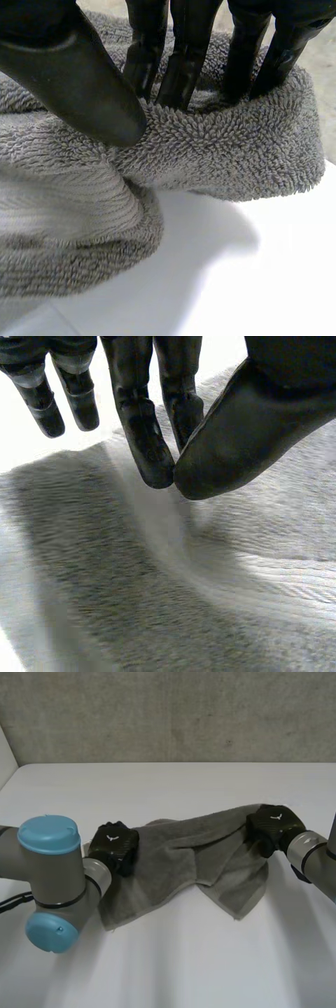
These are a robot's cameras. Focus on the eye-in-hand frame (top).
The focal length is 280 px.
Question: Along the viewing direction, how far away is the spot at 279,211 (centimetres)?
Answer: 34.0

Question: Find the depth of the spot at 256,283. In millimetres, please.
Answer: 255

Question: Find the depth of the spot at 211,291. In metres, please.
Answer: 0.239

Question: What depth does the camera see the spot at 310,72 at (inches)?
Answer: 20.3

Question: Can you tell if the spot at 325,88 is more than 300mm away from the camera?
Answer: Yes.

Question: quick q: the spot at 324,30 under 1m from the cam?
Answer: Yes.

